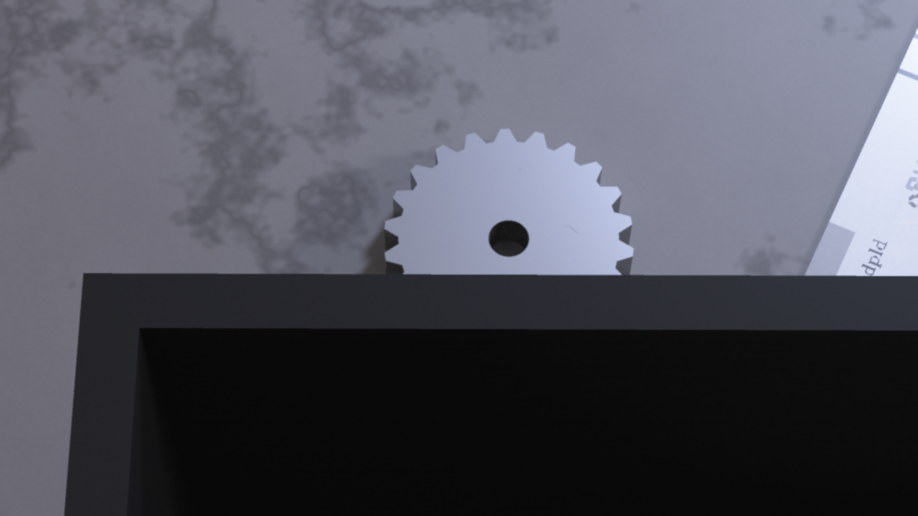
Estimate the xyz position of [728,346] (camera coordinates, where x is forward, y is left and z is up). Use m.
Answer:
(0.351, -0.041, -0.014)

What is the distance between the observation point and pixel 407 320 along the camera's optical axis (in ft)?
1.13

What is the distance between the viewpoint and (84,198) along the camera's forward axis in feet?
1.60

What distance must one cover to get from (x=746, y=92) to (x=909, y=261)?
0.171ft

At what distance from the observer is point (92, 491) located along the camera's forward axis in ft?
1.09

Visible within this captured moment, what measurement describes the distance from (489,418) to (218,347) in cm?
5.1

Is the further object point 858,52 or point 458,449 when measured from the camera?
point 858,52

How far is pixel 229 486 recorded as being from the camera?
40.8 cm

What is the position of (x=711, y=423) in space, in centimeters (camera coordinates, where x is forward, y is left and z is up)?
(38.0, -4.2, -2.7)

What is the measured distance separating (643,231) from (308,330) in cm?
15.4

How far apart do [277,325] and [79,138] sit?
163mm

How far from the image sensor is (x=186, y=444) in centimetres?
38.9

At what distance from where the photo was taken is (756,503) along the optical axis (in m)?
0.42

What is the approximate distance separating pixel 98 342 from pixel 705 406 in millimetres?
99

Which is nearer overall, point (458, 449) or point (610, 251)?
point (458, 449)

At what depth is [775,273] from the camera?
48.2cm

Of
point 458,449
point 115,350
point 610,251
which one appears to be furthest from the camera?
point 610,251

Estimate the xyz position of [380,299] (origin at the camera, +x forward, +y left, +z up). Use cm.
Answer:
(34.7, 1.2, -0.6)

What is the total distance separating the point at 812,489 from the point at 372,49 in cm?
15.4

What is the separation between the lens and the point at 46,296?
1.572ft

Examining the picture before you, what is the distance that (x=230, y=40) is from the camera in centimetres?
50.6

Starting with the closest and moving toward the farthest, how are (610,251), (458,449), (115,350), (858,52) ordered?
(115,350) → (458,449) → (610,251) → (858,52)

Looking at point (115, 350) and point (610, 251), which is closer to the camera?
point (115, 350)
